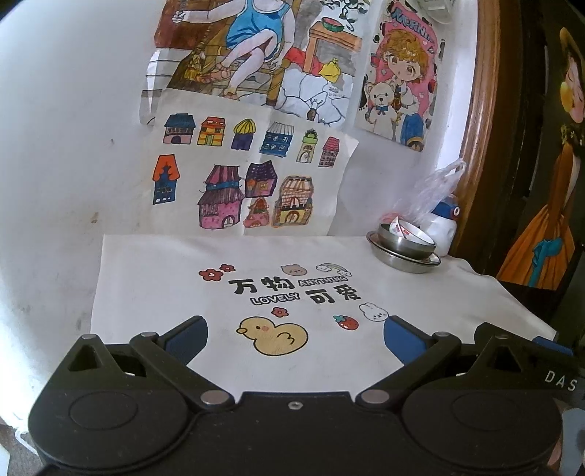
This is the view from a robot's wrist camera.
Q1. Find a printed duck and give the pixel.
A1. 274,338

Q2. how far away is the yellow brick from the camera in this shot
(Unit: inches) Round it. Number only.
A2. Yellow brick not visible

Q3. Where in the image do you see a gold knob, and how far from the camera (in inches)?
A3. No gold knob in view

